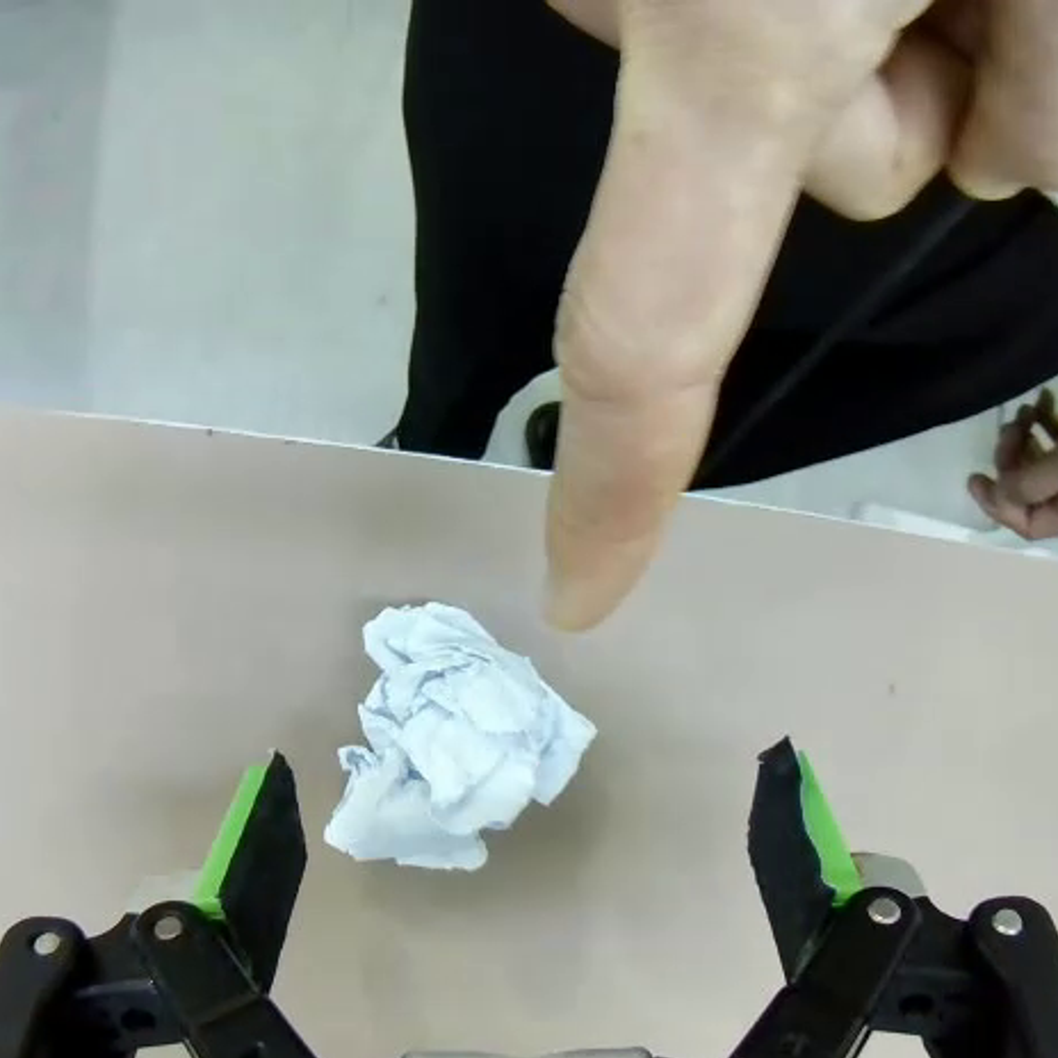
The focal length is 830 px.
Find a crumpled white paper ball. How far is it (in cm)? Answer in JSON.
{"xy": [459, 735], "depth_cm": 15.7}
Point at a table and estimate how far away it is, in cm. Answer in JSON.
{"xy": [12, 593], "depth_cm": 17.6}
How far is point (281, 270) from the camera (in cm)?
110.6
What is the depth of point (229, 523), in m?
0.186
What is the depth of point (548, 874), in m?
0.189
